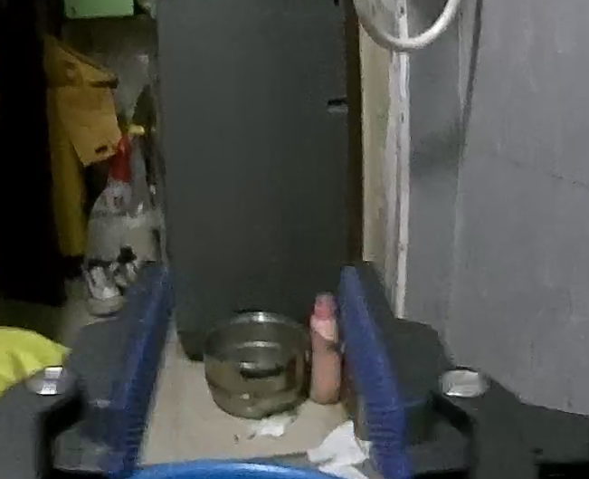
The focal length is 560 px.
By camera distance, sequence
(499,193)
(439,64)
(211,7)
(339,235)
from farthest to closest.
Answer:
(339,235) → (211,7) → (439,64) → (499,193)

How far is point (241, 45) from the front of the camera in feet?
3.600

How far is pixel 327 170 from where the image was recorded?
3.992 feet

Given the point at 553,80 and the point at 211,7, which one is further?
the point at 211,7

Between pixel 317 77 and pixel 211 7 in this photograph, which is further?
pixel 317 77

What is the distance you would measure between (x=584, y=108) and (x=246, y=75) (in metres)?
0.749

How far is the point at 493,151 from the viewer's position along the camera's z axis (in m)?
0.739

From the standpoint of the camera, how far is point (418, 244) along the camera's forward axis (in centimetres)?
89.0

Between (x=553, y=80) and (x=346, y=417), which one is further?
(x=346, y=417)

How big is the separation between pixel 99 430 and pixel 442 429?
0.170 feet

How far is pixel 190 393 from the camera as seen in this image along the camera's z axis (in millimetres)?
1180

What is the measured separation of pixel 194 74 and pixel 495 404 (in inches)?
43.20

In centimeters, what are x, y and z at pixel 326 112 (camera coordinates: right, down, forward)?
(7.0, -27.2, 118.3)

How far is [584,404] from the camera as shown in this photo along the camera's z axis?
0.566 metres

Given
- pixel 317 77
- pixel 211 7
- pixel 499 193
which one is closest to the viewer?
pixel 499 193

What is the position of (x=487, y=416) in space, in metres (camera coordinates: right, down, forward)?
(0.029, 0.027, 0.077)

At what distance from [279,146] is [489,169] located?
535 mm

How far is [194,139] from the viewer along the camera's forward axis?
112.9 centimetres

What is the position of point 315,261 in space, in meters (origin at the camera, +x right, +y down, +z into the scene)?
(0.047, 0.050, 1.266)

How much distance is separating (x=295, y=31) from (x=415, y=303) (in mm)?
615

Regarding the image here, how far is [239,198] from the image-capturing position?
1.188m

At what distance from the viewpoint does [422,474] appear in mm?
73

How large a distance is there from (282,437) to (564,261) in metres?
0.646
